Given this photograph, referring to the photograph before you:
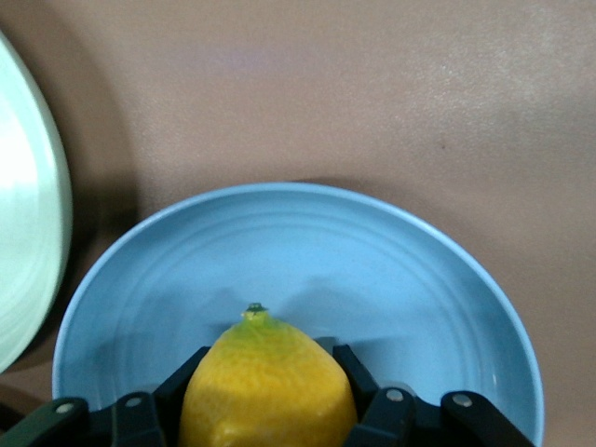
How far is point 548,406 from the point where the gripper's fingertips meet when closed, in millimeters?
128

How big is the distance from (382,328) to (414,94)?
9.7 centimetres

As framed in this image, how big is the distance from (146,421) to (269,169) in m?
0.10

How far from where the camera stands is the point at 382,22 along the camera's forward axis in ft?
0.45

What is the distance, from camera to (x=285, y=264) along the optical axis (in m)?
0.15

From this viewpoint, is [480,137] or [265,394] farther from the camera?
[480,137]

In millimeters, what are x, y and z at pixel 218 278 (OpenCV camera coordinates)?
(-35, 23, 156)

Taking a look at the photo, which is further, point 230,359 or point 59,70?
point 59,70

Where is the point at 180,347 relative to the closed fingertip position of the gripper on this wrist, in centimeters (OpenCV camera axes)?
(-4.4, -0.4, 0.0)

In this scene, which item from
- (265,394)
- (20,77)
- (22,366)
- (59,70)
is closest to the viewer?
(265,394)

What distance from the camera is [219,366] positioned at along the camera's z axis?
0.11 m

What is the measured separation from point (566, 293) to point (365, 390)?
0.10m

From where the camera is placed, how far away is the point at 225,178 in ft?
0.51

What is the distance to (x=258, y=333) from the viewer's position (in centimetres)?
12.2

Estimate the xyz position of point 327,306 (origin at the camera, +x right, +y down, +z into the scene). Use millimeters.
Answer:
(12, 35, 156)

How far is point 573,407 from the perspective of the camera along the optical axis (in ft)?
0.54

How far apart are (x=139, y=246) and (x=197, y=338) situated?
2.05 inches

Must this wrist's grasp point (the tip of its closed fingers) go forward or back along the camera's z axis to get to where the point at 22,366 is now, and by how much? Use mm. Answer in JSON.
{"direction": "forward", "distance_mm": 20}

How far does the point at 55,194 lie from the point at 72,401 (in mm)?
77

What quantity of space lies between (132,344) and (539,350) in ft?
0.60

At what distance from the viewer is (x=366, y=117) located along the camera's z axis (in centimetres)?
14.4

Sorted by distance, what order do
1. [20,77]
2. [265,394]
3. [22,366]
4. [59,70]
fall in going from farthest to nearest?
[22,366] → [59,70] → [20,77] → [265,394]

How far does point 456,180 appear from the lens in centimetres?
14.6

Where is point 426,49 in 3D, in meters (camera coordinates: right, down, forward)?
(0.049, -0.067, 0.137)

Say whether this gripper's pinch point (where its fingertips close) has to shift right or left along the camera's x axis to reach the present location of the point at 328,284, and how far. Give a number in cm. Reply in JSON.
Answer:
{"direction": "right", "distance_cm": 2.3}

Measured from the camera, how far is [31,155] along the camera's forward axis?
0.15 meters

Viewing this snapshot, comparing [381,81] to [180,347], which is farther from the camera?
[180,347]
